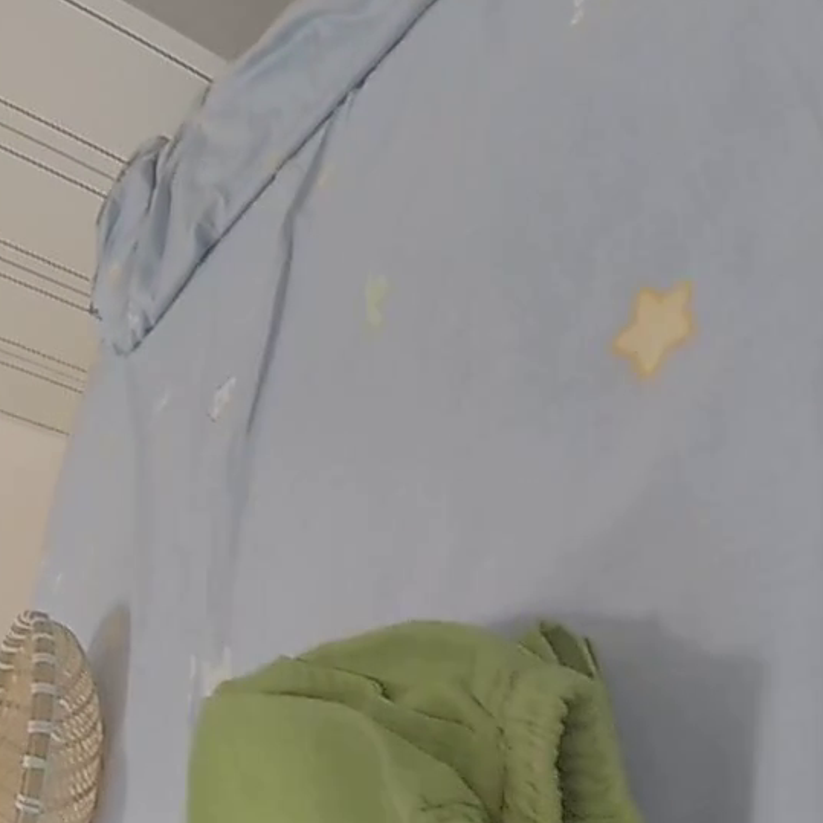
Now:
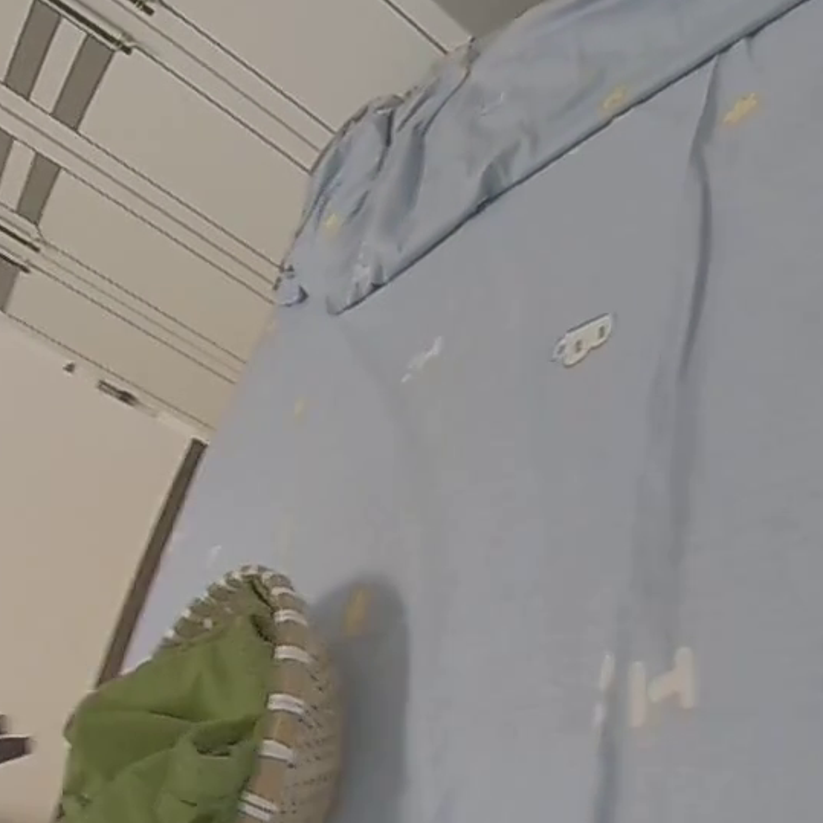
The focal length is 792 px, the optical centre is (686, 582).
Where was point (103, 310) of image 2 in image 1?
out of view
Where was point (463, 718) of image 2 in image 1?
[146, 707]
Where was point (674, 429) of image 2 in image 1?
[239, 480]
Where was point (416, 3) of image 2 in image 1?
[173, 42]
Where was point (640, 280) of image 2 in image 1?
[251, 344]
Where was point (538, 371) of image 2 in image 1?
[200, 425]
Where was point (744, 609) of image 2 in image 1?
[244, 620]
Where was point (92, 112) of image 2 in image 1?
out of view
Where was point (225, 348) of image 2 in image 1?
[83, 369]
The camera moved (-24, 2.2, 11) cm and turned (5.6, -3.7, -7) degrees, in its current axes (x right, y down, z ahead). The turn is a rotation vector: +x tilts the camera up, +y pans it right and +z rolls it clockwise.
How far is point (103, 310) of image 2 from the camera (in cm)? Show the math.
Same point in image 1: out of view, so can't triangulate
Estimated depth ≈ 165.0 cm
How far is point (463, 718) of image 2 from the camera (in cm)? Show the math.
Same point in image 1: (146, 707)
Lens distortion: too large to triangulate
Estimated depth ≈ 38.4 cm
